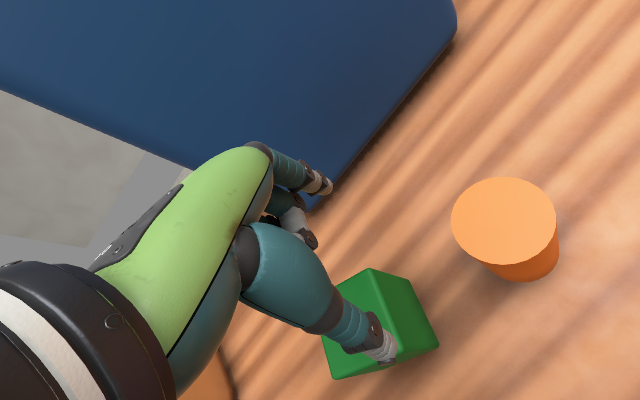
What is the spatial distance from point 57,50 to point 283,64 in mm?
161

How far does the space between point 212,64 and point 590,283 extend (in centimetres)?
34.8

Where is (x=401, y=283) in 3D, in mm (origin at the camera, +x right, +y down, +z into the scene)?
(80, 82, 292)

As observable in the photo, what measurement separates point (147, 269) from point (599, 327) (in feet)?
0.994

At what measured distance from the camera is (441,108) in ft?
1.189

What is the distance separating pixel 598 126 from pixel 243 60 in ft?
1.034

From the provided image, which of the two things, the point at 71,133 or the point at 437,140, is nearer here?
the point at 437,140

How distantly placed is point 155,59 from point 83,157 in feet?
12.618

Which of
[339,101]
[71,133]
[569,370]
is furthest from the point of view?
[71,133]

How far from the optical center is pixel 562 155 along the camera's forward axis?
27.1 cm

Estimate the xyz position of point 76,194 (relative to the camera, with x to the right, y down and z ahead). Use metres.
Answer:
(-2.735, -0.062, 3.345)

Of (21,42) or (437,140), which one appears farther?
(437,140)

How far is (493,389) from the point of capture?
0.817 feet

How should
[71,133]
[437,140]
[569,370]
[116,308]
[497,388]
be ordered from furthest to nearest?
[71,133]
[437,140]
[497,388]
[569,370]
[116,308]

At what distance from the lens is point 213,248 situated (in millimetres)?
85

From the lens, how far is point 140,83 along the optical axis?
22.7cm

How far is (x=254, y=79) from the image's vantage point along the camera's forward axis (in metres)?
0.268

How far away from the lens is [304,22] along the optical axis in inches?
10.29

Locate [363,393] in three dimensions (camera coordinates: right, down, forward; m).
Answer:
(0.046, 0.203, 0.312)

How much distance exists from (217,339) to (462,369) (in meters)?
0.268

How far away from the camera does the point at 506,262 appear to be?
0.187 metres

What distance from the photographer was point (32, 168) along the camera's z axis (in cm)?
300.9

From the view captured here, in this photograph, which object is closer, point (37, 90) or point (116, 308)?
point (116, 308)
